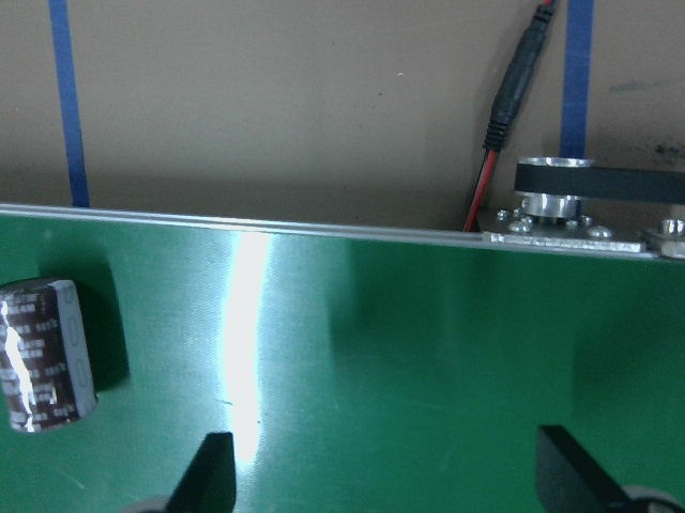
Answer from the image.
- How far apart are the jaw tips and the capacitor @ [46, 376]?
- 12.4 centimetres
